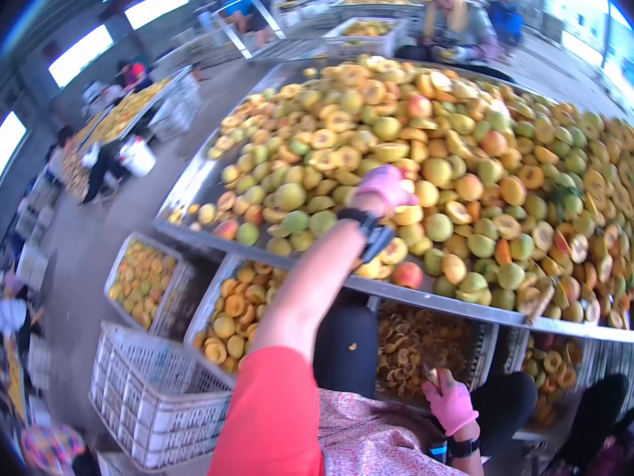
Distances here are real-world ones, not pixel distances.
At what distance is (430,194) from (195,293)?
0.91m

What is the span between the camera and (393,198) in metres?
0.37

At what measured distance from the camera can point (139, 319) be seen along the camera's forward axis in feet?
2.45

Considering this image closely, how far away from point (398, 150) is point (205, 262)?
850 millimetres

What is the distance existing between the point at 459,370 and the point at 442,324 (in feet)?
0.53

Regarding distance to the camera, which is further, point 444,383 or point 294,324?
point 444,383

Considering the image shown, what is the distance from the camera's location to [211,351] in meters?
0.64

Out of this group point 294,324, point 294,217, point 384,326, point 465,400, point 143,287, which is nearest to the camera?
point 294,324

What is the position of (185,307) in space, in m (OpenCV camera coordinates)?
(-0.534, 0.277, 0.856)

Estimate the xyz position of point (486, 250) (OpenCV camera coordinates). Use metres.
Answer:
(0.338, 0.022, 0.401)

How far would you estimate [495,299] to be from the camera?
1.299 ft

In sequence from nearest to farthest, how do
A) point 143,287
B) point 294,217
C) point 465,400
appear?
point 465,400, point 294,217, point 143,287

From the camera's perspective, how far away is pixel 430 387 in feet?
1.20

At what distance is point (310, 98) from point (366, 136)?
9.95 inches

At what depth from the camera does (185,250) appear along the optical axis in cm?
110.0

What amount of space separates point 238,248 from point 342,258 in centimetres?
30.9

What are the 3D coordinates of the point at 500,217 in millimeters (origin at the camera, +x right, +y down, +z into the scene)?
(392, -47, 416)

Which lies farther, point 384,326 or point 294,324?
point 384,326

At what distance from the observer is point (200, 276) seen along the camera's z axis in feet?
3.06

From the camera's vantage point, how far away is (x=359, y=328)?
1.381 ft

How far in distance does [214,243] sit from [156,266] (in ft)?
1.68

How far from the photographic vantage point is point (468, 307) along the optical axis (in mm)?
376
